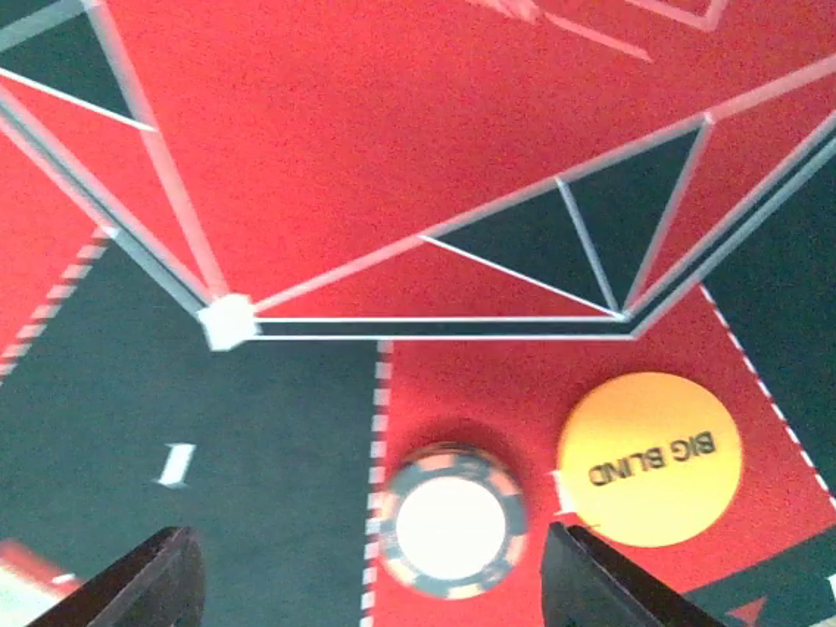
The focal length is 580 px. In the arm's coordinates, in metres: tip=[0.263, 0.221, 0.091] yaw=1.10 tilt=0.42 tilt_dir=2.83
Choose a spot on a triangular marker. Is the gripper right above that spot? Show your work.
Triangular marker: pixel (429, 280)
Going straight down, the gripper lands at: (386, 476)
Offset right in the picture ≈ 0.011 m
Offset up in the picture ≈ 0.053 m
Picture right, in the arm's axes = (cos(yaw), sin(yaw)) = (cos(1.10), sin(1.10)) = (0.454, 0.891)
Picture up, in the arm's axes = (-sin(yaw), cos(yaw)) = (-0.891, 0.454)
Move = offset right × picture right + offset up × picture up = 0.011 × (0.454, 0.891) + 0.053 × (-0.891, 0.454) = (-0.042, 0.034) m
New position = tip + move = (0.263, 0.221) + (-0.042, 0.034) = (0.221, 0.255) m
Distance to move = √((-0.042)² + 0.034²) = 0.054 m
Lined up (within 0.02 m)? 0.054 ≥ 0.02, so no
